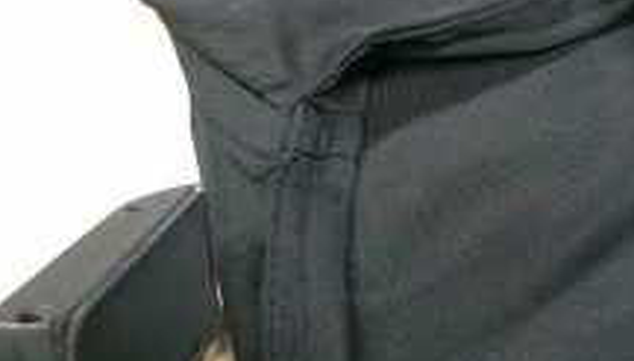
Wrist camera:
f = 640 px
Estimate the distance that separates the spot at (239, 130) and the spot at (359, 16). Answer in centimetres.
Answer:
Roughly 3.4 cm.
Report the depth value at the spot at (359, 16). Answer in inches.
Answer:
Roughly 4.9 in.
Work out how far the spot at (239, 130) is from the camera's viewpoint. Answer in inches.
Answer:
Roughly 4.5 in.
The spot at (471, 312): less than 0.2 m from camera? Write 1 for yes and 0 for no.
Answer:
1
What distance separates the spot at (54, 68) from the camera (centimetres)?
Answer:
Roughly 14.8 cm.
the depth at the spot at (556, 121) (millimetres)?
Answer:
Roughly 119 mm.
